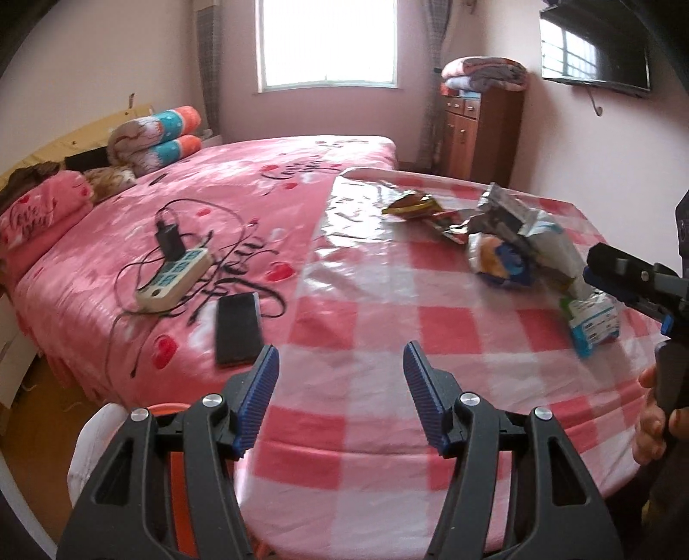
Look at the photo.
I'm checking: the spot at (414, 205) further than 31 inches from the camera?
Answer: no
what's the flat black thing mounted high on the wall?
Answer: it's a tv.
Depth to the bread wrapper at (500, 263), please. Use inches.
Answer: around 9.9 inches
depth of the wooden cabinet at (478, 129)
Use inches.
Answer: around 48.9 inches
what is distance of the pink bed at (206, 210) to the camera
Use inches.
Answer: around 26.7 inches
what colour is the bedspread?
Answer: the bedspread is pink with some red and dark markings.
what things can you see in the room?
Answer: bed, table, phone, power strip, cables, wrappers, cabinet, tv, window, folded bedding
